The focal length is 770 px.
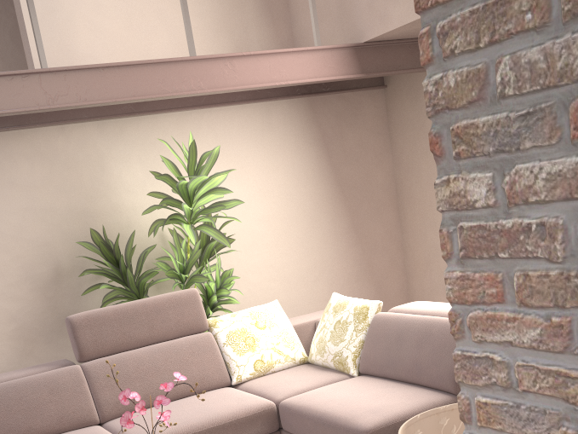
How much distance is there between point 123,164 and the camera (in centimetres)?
524

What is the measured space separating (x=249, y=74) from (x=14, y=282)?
1.94 meters

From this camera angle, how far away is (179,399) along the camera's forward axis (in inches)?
164

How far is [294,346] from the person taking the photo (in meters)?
4.51

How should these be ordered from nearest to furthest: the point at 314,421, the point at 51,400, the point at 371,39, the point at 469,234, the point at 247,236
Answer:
the point at 469,234 → the point at 314,421 → the point at 51,400 → the point at 371,39 → the point at 247,236

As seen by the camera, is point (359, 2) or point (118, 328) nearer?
point (118, 328)

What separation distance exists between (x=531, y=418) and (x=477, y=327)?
0.18 m

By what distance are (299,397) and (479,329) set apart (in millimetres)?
2628

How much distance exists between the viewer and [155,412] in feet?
12.9

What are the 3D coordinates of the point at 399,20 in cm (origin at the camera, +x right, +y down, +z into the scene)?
(66, -114, 500)

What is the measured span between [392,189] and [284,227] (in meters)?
1.02

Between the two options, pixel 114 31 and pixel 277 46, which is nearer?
pixel 114 31

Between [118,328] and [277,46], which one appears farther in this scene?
[277,46]

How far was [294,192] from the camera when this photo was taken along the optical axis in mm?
5880

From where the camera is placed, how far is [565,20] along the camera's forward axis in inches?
43.5

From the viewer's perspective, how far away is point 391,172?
6.33m

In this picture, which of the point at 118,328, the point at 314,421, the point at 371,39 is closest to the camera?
the point at 314,421

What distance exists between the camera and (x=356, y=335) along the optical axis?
13.8 feet

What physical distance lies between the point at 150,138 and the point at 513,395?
4355 mm

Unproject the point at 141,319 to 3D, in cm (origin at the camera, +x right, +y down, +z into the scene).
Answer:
(-82, 56, 428)

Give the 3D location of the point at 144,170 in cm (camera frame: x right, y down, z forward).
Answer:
(-97, -30, 531)

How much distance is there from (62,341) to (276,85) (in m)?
2.11

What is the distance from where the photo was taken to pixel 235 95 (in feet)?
18.6
